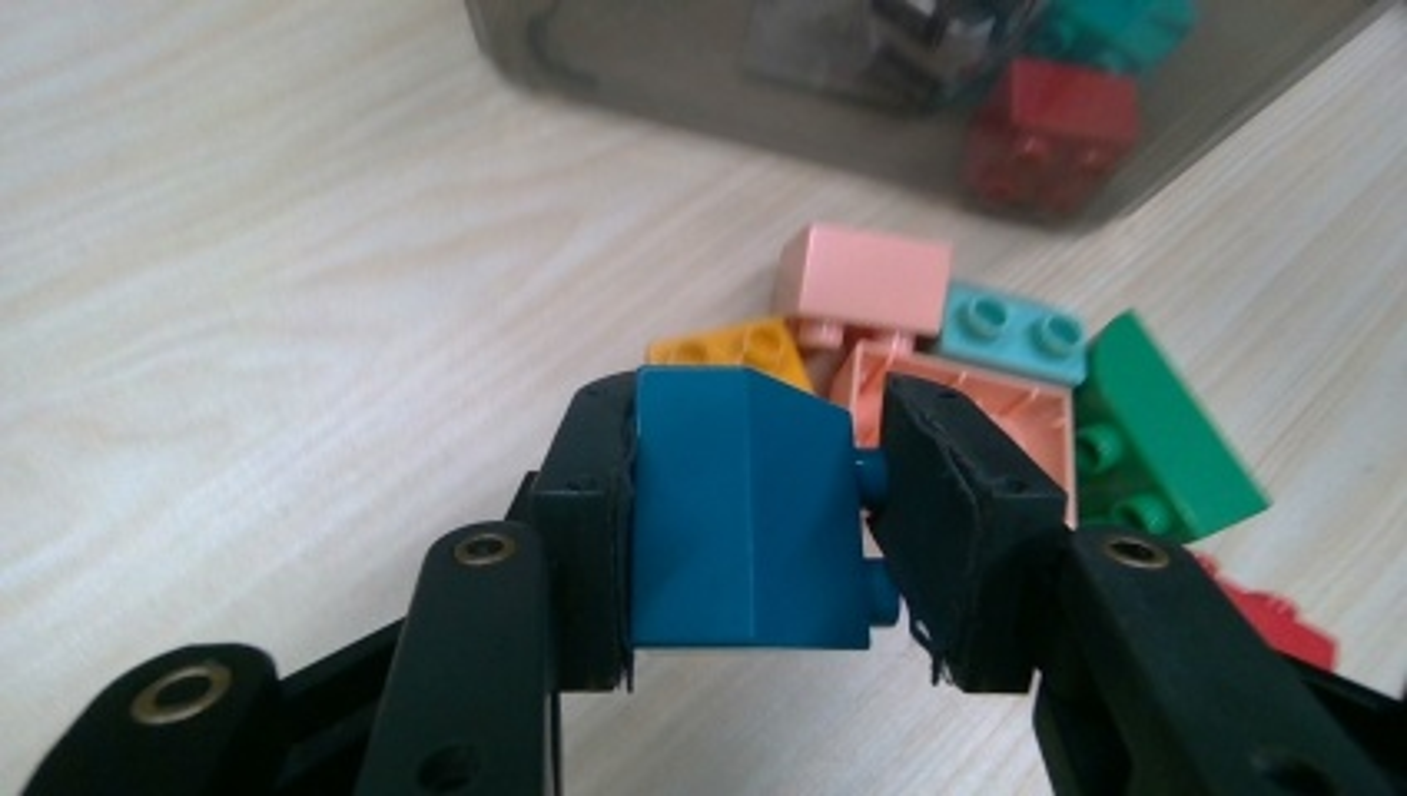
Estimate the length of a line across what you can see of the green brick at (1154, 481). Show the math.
Real size: about 3.6 cm
Opposite edges: (1086, 385), (1196, 539)
Apparent size = sqrt((1196 - 1086)^2 + (539 - 385)^2) = 189 px
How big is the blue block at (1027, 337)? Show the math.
Real size: about 2.9 cm
Opposite edges: (948, 318), (1084, 352)
Apparent size = sqrt((1084 - 948)^2 + (352 - 318)^2) = 140 px
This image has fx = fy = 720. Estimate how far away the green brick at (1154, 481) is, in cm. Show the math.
Distance = focal length * real size / apparent size = 720 * 3.6 / 189 = 13.7 cm
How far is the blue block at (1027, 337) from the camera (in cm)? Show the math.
Distance = focal length * real size / apparent size = 720 * 2.9 / 140 = 14.9 cm
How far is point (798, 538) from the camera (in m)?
0.090
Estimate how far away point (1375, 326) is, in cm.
20.6
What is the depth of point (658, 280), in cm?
18.4
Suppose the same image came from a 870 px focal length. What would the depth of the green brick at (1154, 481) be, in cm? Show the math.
Distance = focal length * real size / apparent size = 870 * 3.6 / 189 = 16.6 cm
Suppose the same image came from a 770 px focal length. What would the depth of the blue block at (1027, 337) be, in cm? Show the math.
Distance = focal length * real size / apparent size = 770 * 2.9 / 140 = 15.9 cm
